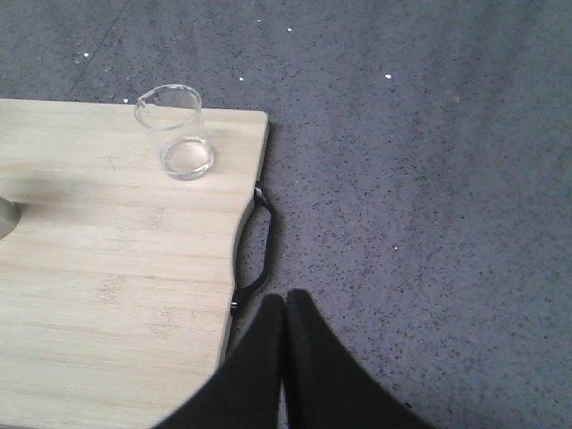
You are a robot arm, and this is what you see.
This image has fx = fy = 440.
camera depth of point <318, 349>: 85 millimeters.
nearer to lens (point <451, 105> / point <141, 121>): Point <141, 121>.
point <349, 78> vs point <533, 139> nearer camera: Point <533, 139>.
